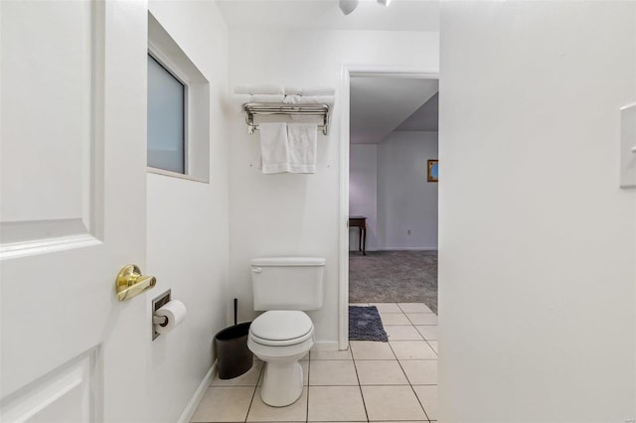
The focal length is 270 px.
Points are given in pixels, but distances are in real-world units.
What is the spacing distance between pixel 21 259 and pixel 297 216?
5.44 feet

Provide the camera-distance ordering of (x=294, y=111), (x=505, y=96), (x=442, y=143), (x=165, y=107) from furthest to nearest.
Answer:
(x=294, y=111) → (x=165, y=107) → (x=442, y=143) → (x=505, y=96)

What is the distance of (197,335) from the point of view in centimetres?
147

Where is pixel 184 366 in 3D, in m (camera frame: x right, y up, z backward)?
(-0.66, -0.77, -1.33)

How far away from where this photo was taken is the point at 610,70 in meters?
0.44

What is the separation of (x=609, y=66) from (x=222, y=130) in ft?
6.00

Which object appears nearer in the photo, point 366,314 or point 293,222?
point 293,222

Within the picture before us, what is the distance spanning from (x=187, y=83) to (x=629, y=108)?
5.98 feet

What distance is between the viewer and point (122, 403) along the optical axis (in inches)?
20.8

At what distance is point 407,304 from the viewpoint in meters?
2.93

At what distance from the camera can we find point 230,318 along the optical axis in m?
1.97

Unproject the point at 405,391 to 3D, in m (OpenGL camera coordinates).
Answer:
(0.51, -1.05, -1.57)

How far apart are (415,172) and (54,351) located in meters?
5.96

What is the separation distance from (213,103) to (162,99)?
359 millimetres

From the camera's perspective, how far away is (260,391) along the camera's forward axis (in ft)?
5.09

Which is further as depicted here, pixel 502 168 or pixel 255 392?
pixel 255 392

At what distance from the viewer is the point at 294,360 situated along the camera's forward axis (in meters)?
1.46

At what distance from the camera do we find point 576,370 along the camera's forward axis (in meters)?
0.50

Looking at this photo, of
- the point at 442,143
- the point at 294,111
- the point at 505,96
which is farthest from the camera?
the point at 294,111

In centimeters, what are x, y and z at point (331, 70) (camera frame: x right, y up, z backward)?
(10, 103, -197)

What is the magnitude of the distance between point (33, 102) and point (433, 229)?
6.09 meters

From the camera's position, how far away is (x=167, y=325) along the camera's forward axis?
1073 mm

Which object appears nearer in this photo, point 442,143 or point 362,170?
point 442,143
